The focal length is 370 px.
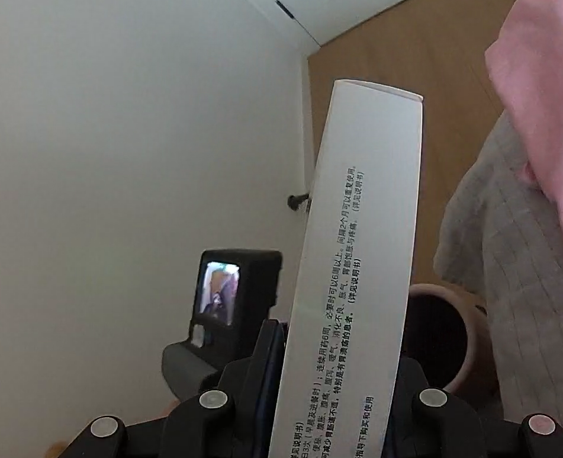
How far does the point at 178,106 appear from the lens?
0.805 m

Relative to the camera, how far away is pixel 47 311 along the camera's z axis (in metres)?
0.449

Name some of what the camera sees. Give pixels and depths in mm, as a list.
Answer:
- flat white carton (348, 304): 79 mm

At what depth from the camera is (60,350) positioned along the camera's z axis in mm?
442

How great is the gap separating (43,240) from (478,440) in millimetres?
587

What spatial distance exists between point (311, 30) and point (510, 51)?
1.474 metres

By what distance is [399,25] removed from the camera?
1.191 metres

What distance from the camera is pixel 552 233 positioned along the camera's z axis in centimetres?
15.1

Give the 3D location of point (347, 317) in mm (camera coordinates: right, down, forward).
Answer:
(15, 20, 78)

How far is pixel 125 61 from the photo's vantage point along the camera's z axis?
70.9 centimetres

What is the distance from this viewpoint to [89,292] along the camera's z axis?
51.6 centimetres

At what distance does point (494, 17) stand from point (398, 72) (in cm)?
39.7

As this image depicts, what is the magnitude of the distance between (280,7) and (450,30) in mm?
694

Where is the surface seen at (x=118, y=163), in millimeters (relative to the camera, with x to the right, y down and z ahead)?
(-310, -124, 633)

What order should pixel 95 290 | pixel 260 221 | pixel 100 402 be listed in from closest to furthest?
pixel 100 402 < pixel 95 290 < pixel 260 221

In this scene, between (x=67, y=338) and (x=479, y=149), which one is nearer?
(x=67, y=338)

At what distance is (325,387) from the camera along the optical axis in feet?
0.242

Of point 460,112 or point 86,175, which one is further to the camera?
point 460,112
